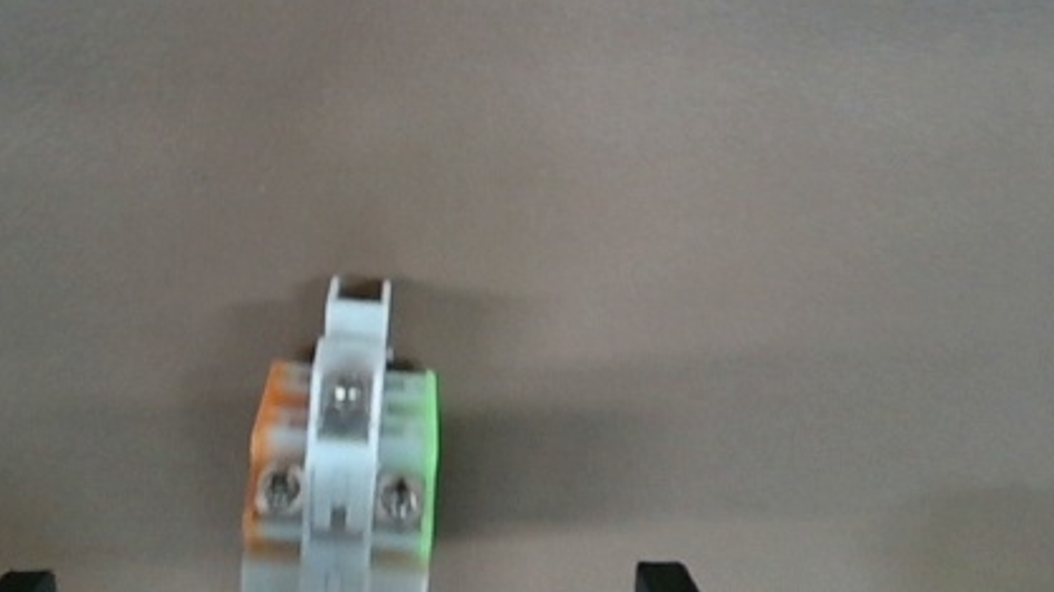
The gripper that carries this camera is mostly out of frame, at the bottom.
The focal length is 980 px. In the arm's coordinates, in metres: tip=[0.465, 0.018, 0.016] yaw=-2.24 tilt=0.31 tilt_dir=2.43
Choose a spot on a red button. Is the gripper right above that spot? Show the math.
Red button: pixel (339, 522)
Going straight down, the gripper lands at: (352, 589)
Gap right in the image ≈ 0.000 m
Gap up in the image ≈ 0.021 m
Image right, in the arm's axes = (cos(yaw), sin(yaw)) = (cos(-2.24), sin(-2.24)) = (-0.620, -0.784)
Image up, in the arm's axes = (-sin(yaw), cos(yaw)) = (0.784, -0.620)
Move = gap right * image right + gap up * image up = 0.000 * (-0.620, -0.784) + 0.021 * (0.784, -0.620) = (0.016, -0.013) m
Target = tip + move = (0.465, 0.018) + (0.016, -0.013) = (0.481, 0.005) m
Distance to move = sqrt(0.016^2 + (-0.013)^2) = 0.021 m
Lined up (within 0.02 m)? 0.021 >= 0.02, so no
